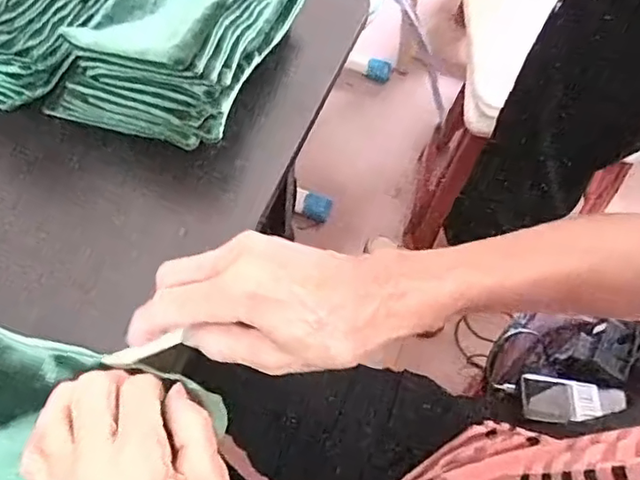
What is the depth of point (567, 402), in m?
0.693
